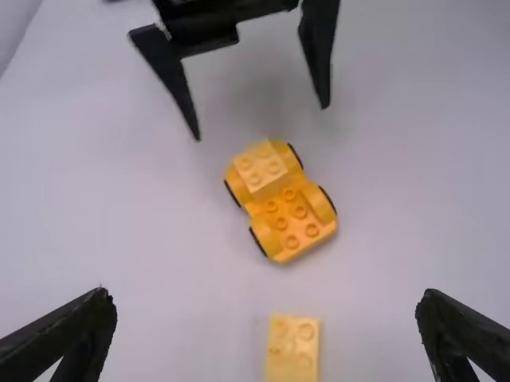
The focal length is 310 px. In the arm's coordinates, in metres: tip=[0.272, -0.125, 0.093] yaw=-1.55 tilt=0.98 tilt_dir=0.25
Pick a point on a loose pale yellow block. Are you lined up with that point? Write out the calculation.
Loose pale yellow block: pixel (292, 350)
Spot straight below the gripper: (328, 334)
Gap right in the picture ≈ -0.020 m
Gap up in the picture ≈ -0.010 m
Picture right, in the arm's axes = (cos(yaw), sin(yaw)) = (cos(-1.55), sin(-1.55)) = (0.021, -1.000)
Picture up, in the arm's axes = (-sin(yaw), cos(yaw)) = (1.000, 0.021)
Move = gap right × picture right + gap up × picture up = -0.020 × (0.021, -1.000) + (-0.010) × (1.000, 0.021) = (-0.010, 0.020) m
Target = tip + move = (0.272, -0.125) + (-0.010, 0.020) = (0.262, -0.105) m
Length of the move = √((-0.010)² + 0.020²) = 0.022 m
Lined up (within 0.02 m)? 0.022 ≥ 0.02, so no
